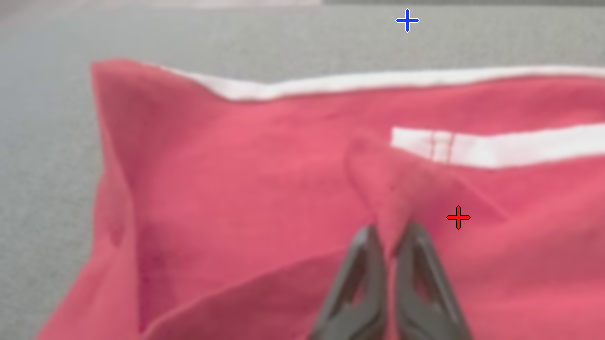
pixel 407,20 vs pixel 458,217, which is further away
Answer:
Pixel 407,20 is more distant.
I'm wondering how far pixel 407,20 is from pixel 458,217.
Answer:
8.4 in
